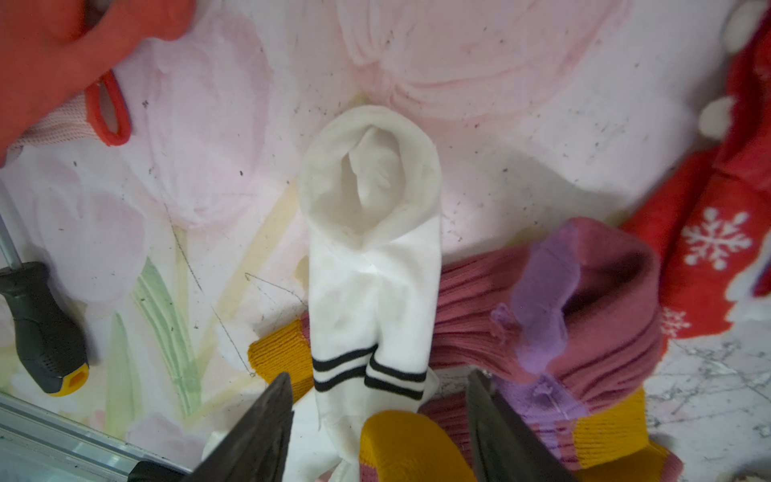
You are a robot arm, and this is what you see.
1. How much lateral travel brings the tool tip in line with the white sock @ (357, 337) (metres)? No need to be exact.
left 0.01 metres
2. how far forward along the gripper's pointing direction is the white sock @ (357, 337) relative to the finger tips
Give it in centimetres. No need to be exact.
approx. 4 centimetres
